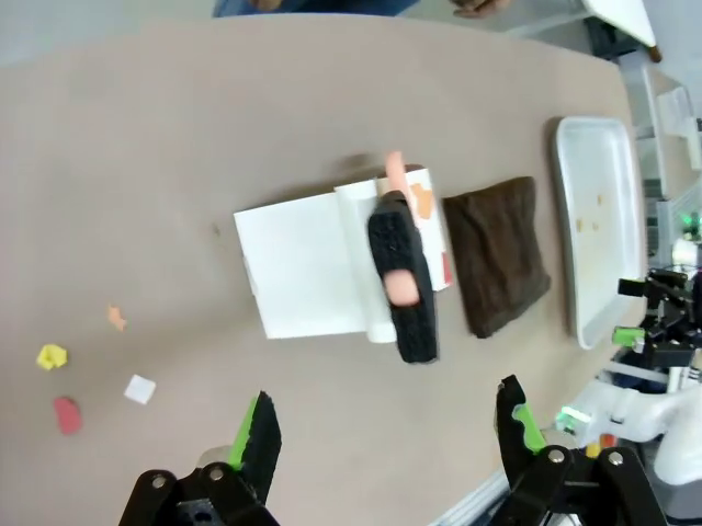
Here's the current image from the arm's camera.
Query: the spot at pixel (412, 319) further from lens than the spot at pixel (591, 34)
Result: no
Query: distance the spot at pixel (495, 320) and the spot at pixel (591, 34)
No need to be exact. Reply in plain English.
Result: Measured in 3D, the distance from the spot at pixel (495, 320) to the spot at pixel (591, 34) is 349cm.
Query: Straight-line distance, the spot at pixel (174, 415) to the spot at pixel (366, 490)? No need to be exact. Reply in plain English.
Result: The segment joining the spot at pixel (174, 415) and the spot at pixel (366, 490) has a length of 22cm.
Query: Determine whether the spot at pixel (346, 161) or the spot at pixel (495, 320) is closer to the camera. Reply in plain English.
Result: When the spot at pixel (346, 161) and the spot at pixel (495, 320) are compared by distance to the camera, the closer is the spot at pixel (346, 161).
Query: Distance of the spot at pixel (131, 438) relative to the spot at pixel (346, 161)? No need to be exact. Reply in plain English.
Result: As the crow flies, the spot at pixel (346, 161) to the spot at pixel (131, 438) is 29cm.
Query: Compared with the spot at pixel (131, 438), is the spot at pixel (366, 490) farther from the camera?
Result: yes
